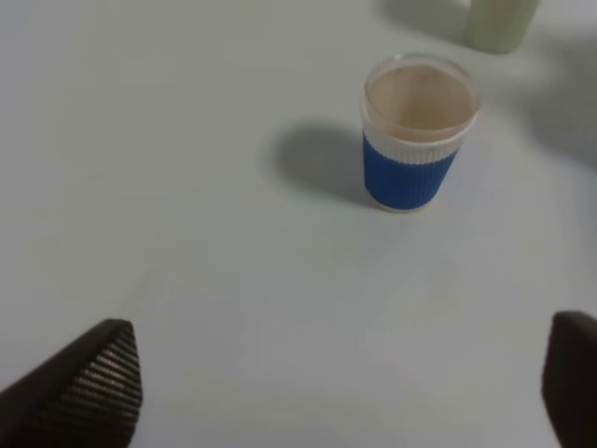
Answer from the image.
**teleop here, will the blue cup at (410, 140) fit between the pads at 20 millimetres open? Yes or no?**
no

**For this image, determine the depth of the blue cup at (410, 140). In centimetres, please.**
21.9 centimetres

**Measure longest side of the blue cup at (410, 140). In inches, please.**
2.8 inches

